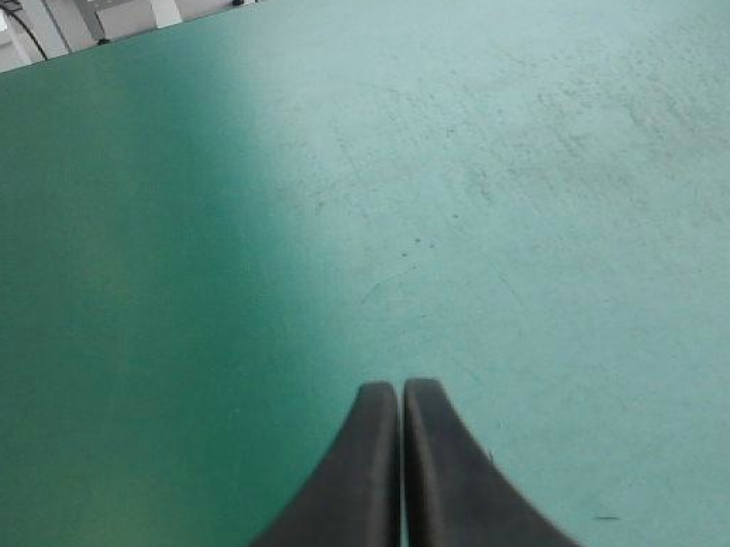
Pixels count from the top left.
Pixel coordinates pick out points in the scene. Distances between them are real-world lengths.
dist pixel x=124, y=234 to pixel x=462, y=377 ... 9.8 inches.
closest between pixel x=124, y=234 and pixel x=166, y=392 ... Pixel x=166, y=392.
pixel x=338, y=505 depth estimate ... 3.2 inches.
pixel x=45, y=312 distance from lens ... 16.3 inches.
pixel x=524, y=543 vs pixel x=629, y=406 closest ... Pixel x=524, y=543.
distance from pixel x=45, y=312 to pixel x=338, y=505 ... 15.0 inches.
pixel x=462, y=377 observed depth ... 12.9 inches.
